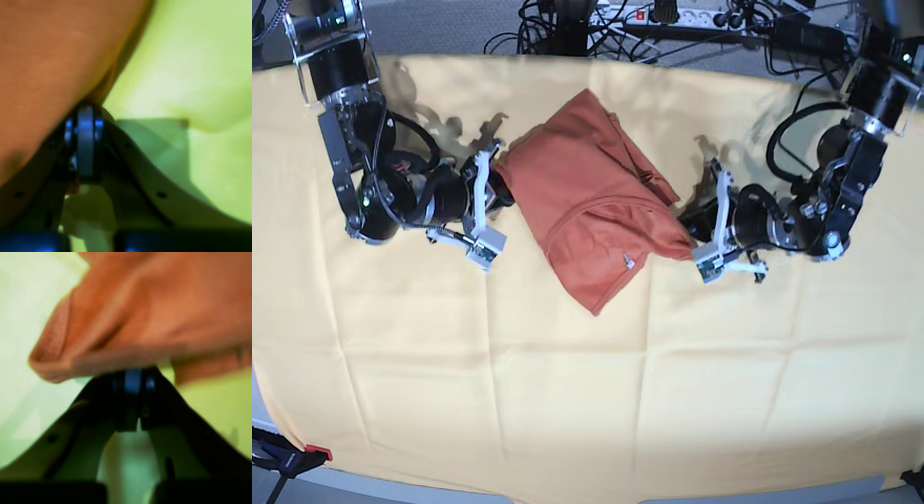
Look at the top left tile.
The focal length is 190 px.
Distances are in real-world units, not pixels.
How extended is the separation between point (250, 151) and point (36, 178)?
0.097m

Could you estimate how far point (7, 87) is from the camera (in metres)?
0.107

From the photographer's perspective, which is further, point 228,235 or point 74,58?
point 74,58

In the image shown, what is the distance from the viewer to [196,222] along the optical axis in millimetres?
53

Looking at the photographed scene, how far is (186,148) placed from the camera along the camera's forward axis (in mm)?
108

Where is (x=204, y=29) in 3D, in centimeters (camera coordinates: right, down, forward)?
(3.7, -4.6, 10.1)

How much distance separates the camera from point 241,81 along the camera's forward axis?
3.97 inches

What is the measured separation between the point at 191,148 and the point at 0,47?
0.406 ft

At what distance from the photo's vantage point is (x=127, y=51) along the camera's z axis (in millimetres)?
105

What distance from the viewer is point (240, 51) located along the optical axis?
0.329ft

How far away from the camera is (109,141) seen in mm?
91

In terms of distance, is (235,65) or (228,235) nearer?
(228,235)

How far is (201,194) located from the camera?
0.108m

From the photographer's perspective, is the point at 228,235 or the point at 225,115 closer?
the point at 228,235

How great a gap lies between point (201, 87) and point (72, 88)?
6.6 cm

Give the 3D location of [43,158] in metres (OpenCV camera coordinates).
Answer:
(-0.033, 0.013, 0.072)

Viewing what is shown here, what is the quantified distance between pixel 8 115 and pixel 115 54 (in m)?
0.074

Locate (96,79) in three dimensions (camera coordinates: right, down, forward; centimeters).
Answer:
(-1.7, -2.6, 10.8)

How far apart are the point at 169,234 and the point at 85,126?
0.059 meters

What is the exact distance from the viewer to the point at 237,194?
0.346 feet
